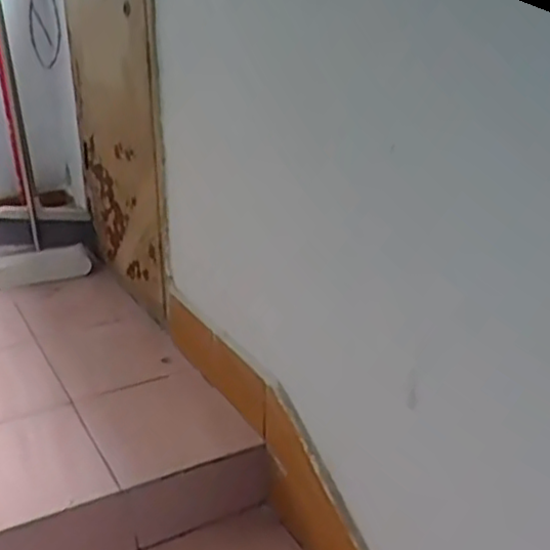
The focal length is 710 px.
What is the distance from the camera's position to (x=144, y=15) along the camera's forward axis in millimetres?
1240

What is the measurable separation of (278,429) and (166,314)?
0.432 metres

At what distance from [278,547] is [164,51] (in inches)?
33.25

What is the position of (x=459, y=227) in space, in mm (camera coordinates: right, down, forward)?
(141, -36, 555)

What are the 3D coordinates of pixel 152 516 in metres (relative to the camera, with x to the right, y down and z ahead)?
(-0.196, 0.386, 1.107)

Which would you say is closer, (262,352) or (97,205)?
(262,352)

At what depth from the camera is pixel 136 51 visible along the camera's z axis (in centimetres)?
129.1

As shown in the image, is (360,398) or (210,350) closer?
(360,398)

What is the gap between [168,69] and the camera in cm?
120.3

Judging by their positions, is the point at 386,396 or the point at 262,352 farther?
the point at 262,352

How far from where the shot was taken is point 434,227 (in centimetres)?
60.4

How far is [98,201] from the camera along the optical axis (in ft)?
5.460

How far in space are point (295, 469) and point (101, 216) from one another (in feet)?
2.827

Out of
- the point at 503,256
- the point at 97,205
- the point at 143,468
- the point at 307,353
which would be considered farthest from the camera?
the point at 97,205

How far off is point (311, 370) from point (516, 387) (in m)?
0.370

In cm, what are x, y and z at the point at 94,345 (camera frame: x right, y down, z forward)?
(-40.0, 15.7, 154.7)

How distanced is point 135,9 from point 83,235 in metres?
0.680

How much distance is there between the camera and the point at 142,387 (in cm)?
144.1

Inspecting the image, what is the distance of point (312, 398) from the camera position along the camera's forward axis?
1030mm

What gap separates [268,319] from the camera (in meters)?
1.089

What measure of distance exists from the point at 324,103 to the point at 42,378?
930 mm

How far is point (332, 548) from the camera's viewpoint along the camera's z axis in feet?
3.414

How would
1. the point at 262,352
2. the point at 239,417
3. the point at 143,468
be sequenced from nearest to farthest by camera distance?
1. the point at 262,352
2. the point at 239,417
3. the point at 143,468
